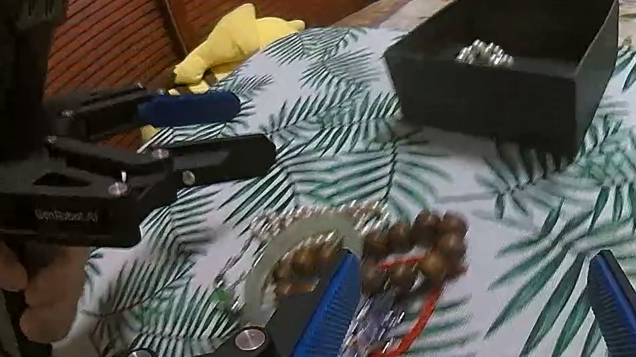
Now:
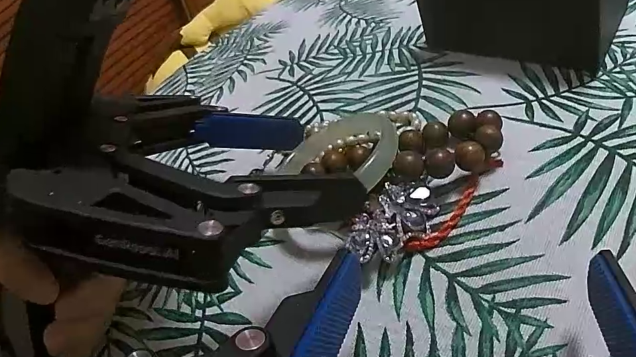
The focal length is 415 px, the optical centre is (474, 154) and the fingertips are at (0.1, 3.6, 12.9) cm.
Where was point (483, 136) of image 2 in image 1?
[445, 247]
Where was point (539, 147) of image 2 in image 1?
[505, 251]
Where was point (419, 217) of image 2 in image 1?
[382, 326]
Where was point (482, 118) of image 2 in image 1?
[446, 224]
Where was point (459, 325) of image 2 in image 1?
out of view
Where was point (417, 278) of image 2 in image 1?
out of view
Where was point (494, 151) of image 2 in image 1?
[458, 257]
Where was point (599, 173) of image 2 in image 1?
[564, 282]
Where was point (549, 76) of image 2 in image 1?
[525, 159]
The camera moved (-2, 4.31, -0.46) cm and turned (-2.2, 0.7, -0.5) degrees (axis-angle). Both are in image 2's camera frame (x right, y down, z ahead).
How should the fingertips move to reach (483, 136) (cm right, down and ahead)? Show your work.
Same point in image 1: (445, 247)
Lens distortion: small
Corrected for the turn = (445, 247) rotated by (2.2, -0.7, 0.5) degrees = (439, 230)
Shift in y = 230 - 136 = 94 px
Pixels from centre = 230 - 154 = 76 px
Depth = (focal length * move down - pixels from centre * move ahead) / shift = (415 * 4.31 - 76 * (-0.46)) / 94 = (1788.65 - (-34.96)) / 94 = 1823.61 / 94 = 19.4 cm
Right of the camera = (x - centre x) * depth / focal length = (483 - 474) * 19.4 / 415 = 0.4 cm
Down from the camera = (y - centre y) * depth / focal length = (136 - 154) * 19.4 / 415 = -0.8 cm
From the fingertips = (right, down, depth) - fingertips = (0.4, -0.8, 19.4) - (0.1, 3.6, 12.9) = (0.3, -4.4, 6.5) cm
Between the fingers? no
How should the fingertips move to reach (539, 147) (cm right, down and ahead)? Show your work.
Same point in image 1: (505, 251)
Lens distortion: small
Corrected for the turn = (505, 251) rotated by (2.2, -0.7, 0.5) degrees = (499, 235)
Shift in y = 235 - 147 = 88 px
Pixels from centre = 235 - 154 = 81 px
Depth = (focal length * move down - pixels from centre * move ahead) / shift = (415 * 4.31 - 81 * (-0.46)) / 88 = (1788.65 - (-37.26)) / 88 = 1825.91 / 88 = 20.7 cm
Right of the camera = (x - centre x) * depth / focal length = (539 - 474) * 20.7 / 415 = 3.2 cm
Down from the camera = (y - centre y) * depth / focal length = (147 - 154) * 20.7 / 415 = -0.3 cm
From the fingertips = (right, down, depth) - fingertips = (3.2, -0.3, 20.7) - (0.1, 3.6, 12.9) = (3.1, -3.9, 7.8) cm
Between the fingers? no
